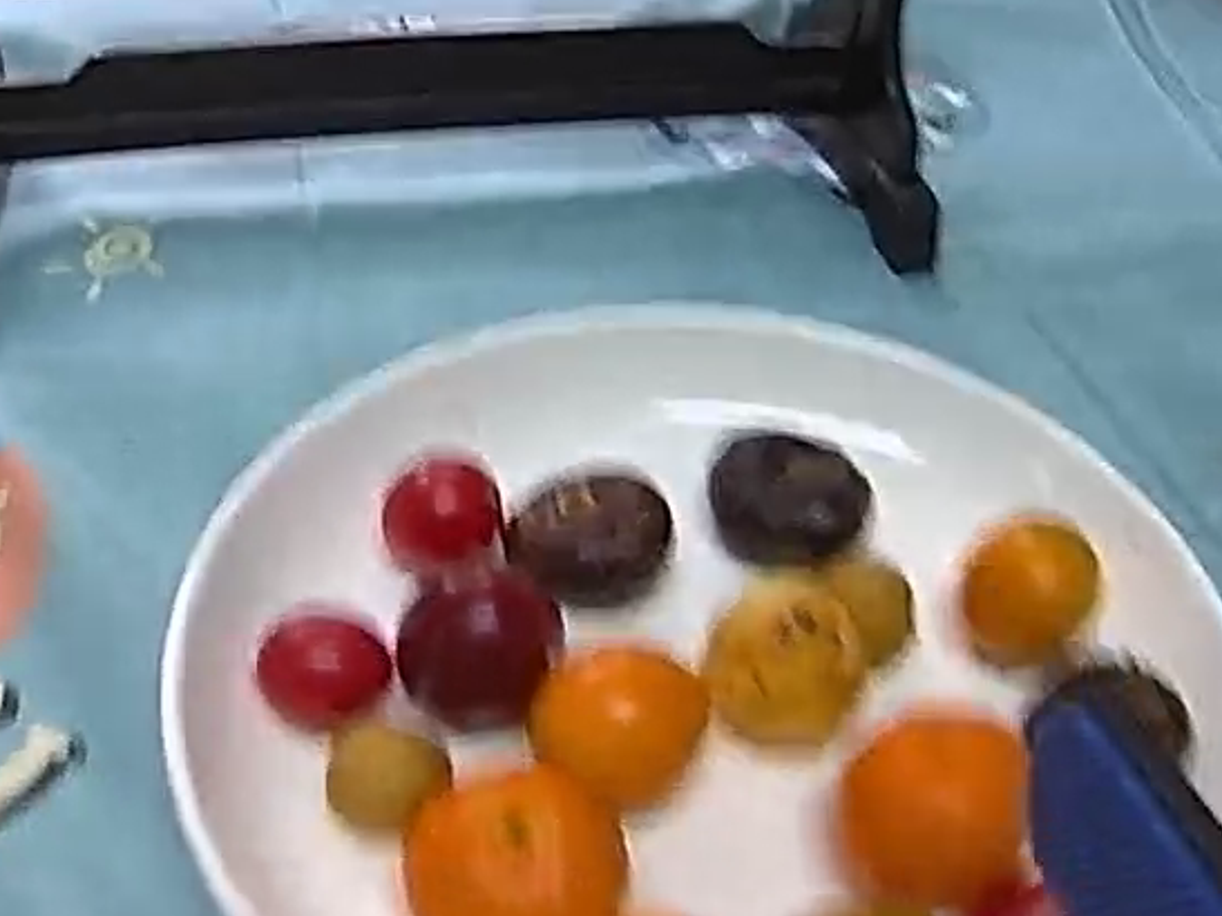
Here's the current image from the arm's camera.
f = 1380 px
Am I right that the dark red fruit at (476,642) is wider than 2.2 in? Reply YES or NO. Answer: NO
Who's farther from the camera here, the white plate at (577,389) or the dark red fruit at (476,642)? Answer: the white plate
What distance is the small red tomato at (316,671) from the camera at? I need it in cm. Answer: 29.9 cm
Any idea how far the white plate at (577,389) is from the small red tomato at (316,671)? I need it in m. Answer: 0.130 m
